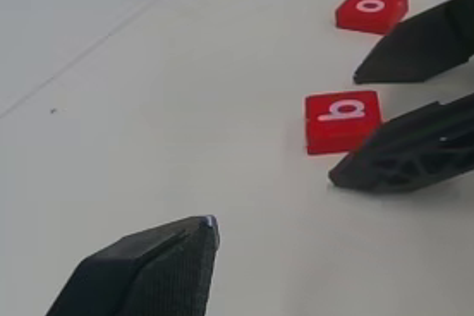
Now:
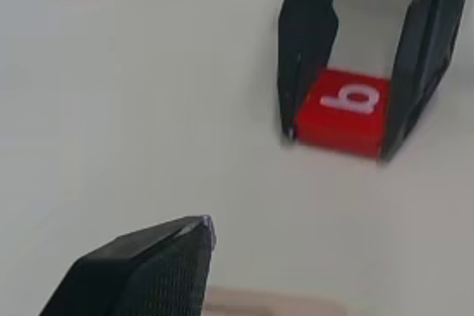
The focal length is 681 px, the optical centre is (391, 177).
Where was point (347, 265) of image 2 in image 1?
out of view
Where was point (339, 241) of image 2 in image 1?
out of view
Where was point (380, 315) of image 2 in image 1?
out of view
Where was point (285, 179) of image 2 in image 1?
out of view
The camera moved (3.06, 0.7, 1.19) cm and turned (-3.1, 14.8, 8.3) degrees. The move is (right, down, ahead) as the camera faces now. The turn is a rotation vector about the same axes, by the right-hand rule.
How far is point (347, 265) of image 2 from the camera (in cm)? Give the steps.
Match in image 1: out of view, so can't triangulate
Depth ≈ 19.7 cm
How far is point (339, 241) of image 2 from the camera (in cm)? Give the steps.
Match in image 1: out of view, so can't triangulate
Depth ≈ 20.4 cm
